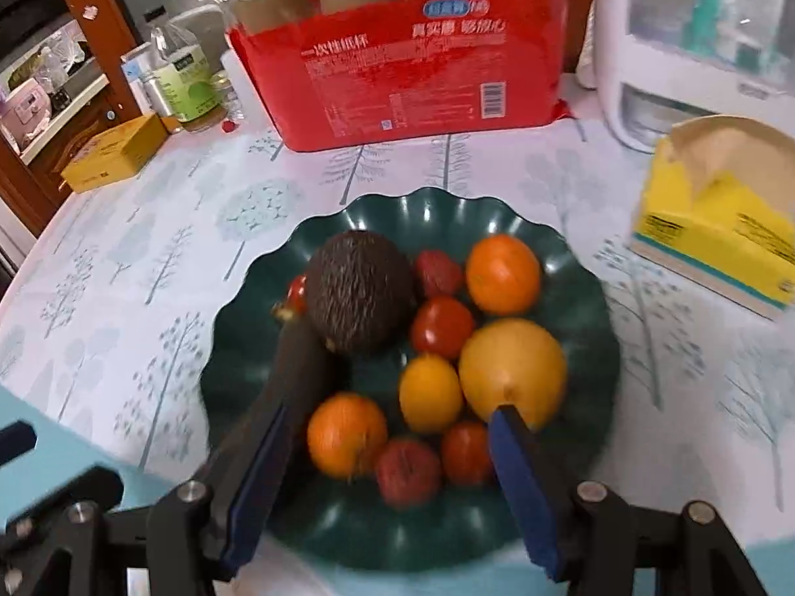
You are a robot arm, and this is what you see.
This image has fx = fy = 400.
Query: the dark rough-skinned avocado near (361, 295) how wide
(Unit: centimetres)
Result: Looks like 6.4 centimetres.
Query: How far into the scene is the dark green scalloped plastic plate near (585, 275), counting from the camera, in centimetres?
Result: Its depth is about 21.5 centimetres.
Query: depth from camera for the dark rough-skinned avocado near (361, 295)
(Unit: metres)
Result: 0.205 metres, roughly.
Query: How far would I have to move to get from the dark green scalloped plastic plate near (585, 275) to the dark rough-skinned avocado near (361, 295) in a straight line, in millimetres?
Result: Around 130 millimetres, point to point.
